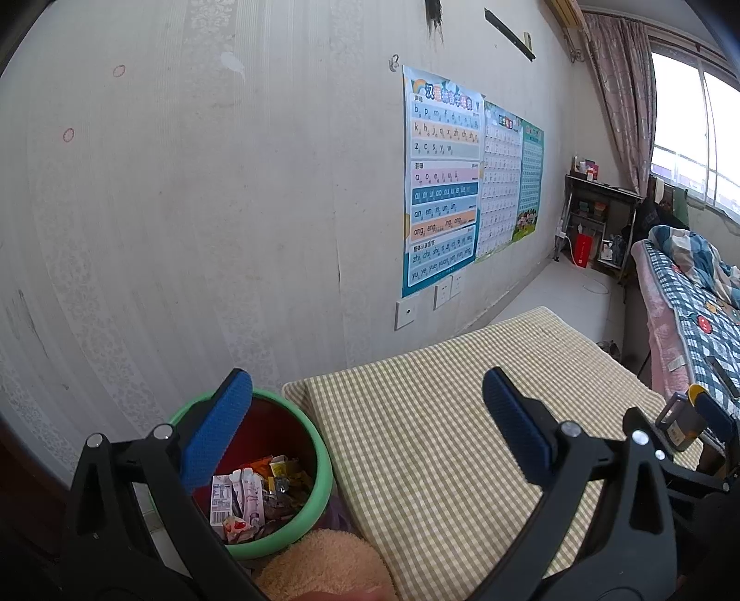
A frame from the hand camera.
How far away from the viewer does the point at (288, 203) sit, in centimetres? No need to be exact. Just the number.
45
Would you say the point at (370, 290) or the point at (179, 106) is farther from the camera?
point at (370, 290)
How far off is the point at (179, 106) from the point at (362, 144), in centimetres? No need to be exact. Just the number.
35
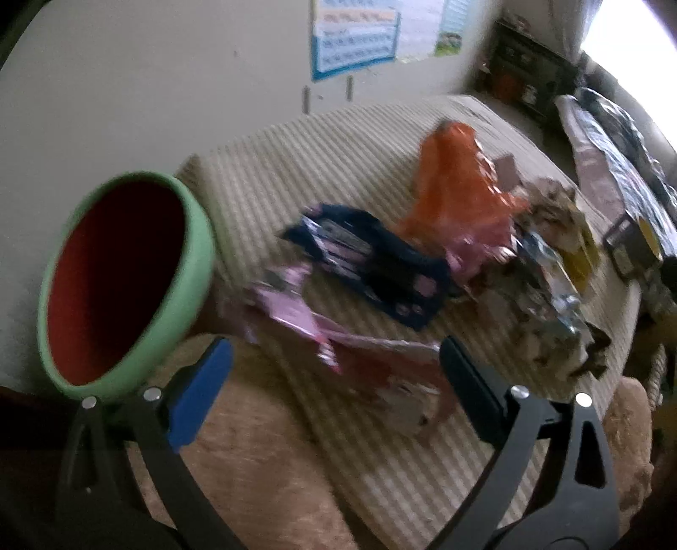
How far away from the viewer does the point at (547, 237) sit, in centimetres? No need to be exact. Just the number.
17
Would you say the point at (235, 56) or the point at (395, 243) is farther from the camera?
point at (235, 56)
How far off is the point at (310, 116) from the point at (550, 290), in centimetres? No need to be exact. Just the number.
34
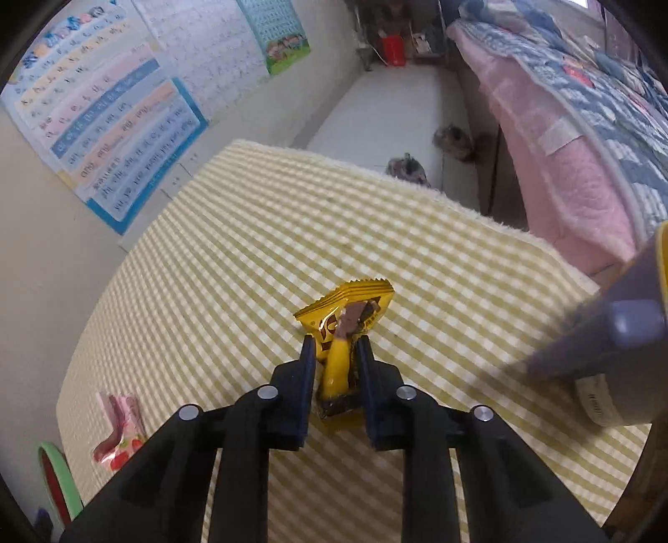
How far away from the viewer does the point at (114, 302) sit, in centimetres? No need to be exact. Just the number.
22
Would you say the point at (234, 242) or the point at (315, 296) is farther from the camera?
point at (234, 242)
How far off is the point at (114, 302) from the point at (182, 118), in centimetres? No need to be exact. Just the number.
55
